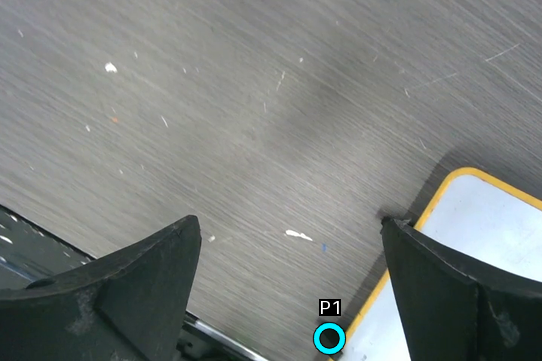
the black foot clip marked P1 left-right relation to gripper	Right
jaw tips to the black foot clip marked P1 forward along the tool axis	1.3cm
